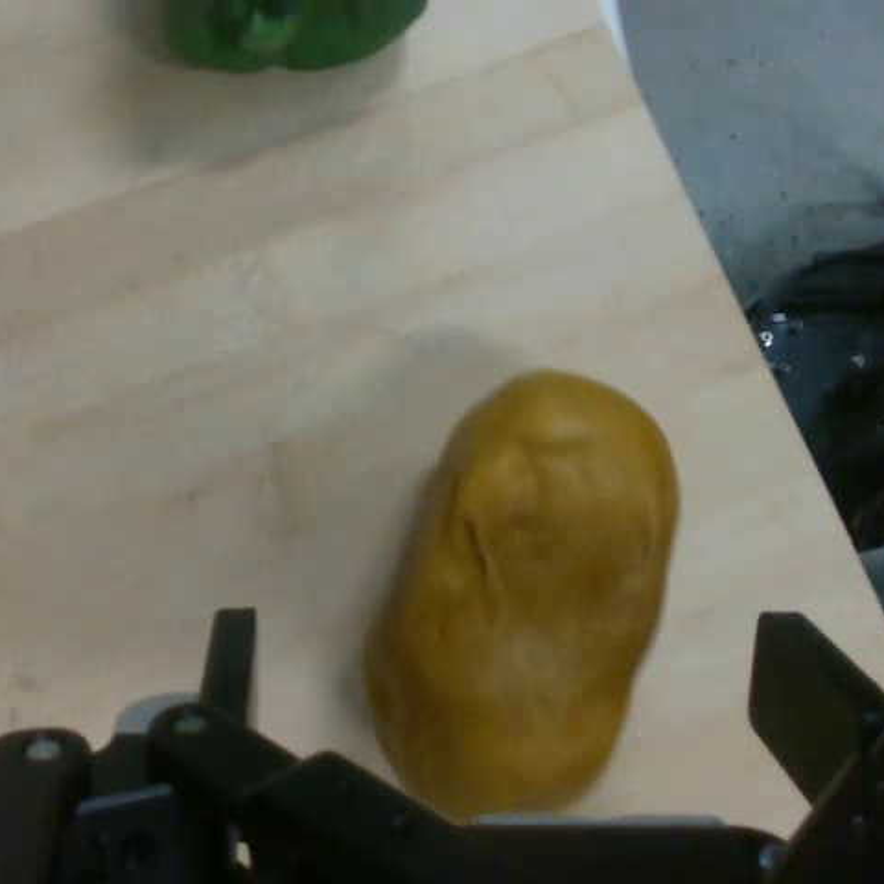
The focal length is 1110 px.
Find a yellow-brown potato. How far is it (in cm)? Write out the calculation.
Position in the image: (511, 634)
Edge pixels: (406, 559), (648, 642)
Apparent size = √((648 - 406)² + (642 - 559)²) = 256 px
True size ≈ 4.9 cm
Distance = focal length × true size / apparent size = 1110 × 4.9 / 256 = 21.2 cm
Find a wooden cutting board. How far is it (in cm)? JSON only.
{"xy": [115, 339], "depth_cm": 27.7}
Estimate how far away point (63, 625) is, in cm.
26.5
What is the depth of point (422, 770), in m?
0.221
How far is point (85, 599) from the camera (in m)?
0.266
